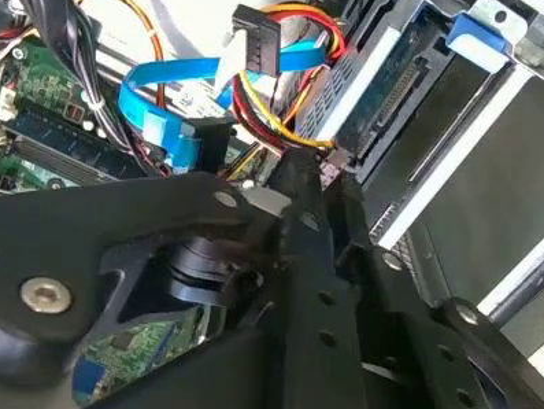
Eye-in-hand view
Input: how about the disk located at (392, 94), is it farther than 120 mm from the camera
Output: yes
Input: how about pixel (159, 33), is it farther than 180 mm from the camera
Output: yes
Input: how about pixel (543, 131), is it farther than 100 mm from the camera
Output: yes
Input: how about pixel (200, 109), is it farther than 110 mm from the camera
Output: yes
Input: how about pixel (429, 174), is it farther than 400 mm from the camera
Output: no
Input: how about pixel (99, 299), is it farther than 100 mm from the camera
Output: no
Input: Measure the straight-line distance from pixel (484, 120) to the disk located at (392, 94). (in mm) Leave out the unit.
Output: 30
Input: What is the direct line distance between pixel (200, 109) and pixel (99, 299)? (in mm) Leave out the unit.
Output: 213
